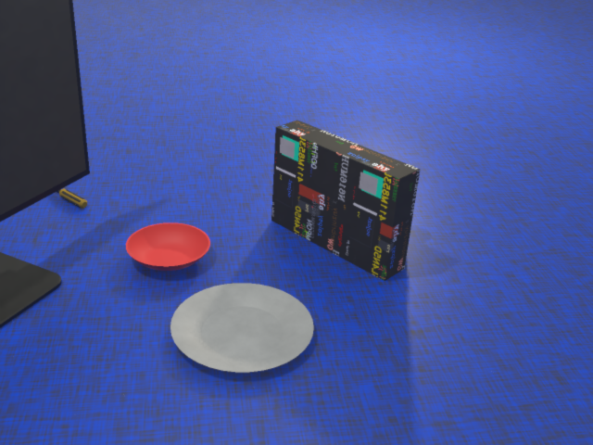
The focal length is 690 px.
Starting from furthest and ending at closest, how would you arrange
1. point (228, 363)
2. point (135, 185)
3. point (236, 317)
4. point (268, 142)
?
1. point (268, 142)
2. point (135, 185)
3. point (236, 317)
4. point (228, 363)

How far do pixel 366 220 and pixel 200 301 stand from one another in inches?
12.12

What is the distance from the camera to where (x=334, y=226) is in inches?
48.24

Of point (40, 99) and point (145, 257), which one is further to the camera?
point (145, 257)

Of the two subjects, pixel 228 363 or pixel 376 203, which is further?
pixel 376 203

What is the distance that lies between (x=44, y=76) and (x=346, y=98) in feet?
3.488

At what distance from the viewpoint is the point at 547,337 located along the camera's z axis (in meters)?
1.074

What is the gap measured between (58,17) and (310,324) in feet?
1.994

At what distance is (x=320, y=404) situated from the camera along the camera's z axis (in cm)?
92.2

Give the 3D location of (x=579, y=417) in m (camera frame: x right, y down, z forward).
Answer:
(0.378, 0.261, 0.928)

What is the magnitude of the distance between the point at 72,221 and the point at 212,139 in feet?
1.555

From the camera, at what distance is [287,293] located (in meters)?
1.108

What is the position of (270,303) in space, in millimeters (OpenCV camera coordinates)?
(-42, 128, 1095)

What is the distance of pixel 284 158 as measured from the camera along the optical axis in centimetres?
125.8

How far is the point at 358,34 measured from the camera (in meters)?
2.616

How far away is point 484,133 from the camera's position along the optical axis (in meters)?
1.811

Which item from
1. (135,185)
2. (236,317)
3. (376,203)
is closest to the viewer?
(236,317)

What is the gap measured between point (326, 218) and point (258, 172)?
33.9 cm

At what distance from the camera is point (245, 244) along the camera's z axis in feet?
4.144

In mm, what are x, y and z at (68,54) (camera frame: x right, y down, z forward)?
(-364, -268, 1106)

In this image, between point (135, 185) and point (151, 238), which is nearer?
point (151, 238)

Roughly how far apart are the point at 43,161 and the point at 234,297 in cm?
37.9

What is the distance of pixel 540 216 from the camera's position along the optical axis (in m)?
1.423
